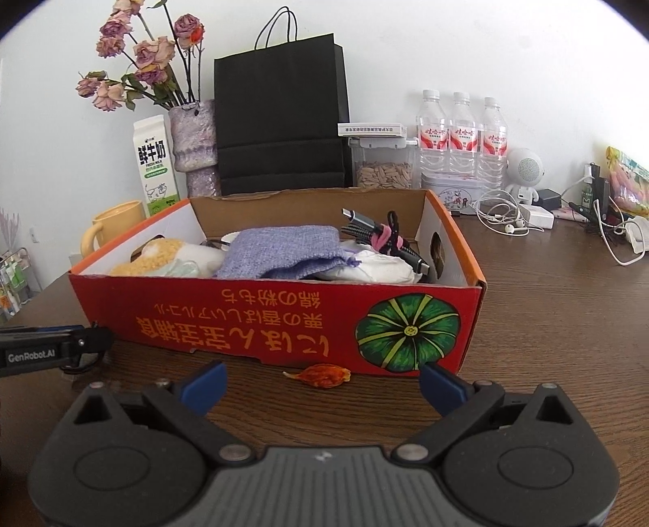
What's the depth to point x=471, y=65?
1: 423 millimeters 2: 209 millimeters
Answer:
1
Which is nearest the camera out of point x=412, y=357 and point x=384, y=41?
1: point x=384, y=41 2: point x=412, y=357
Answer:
2
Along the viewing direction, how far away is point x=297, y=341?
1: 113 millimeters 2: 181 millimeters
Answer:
2
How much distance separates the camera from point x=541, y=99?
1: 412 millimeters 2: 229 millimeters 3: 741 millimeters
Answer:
1
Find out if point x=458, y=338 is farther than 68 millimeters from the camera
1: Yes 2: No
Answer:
1
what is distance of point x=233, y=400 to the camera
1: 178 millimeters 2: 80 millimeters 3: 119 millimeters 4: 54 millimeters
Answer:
1
